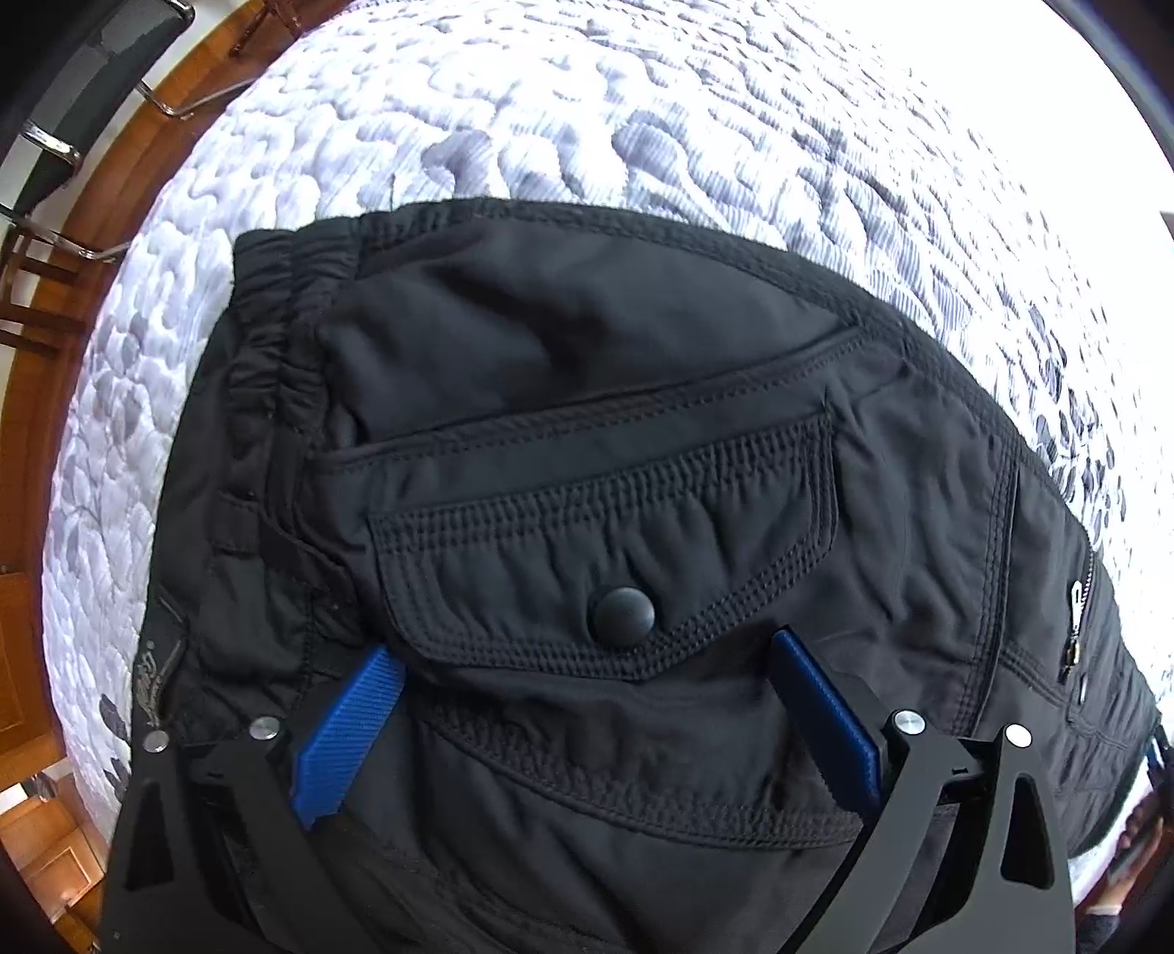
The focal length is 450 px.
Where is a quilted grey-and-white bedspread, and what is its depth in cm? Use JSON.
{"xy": [588, 125], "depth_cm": 13.7}
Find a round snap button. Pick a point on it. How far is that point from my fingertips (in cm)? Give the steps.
Where the fingertips would meet: at (584, 618), depth ≈ 13.1 cm
Round snap button: at (624, 617), depth ≈ 11.1 cm
Forward = object depth − fingertip depth = 11.1 − 13.1 = -2.0 cm
Right of the fingertips ≈ 1.0 cm
Down from the fingertips ≈ -0.5 cm
Distance = √(forward² + right² + down²) = √((-2.0)² + 1.0² + (-0.5)²) = 2.3 cm
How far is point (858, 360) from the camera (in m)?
0.126
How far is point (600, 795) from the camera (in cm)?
11.0
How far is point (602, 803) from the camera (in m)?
0.109
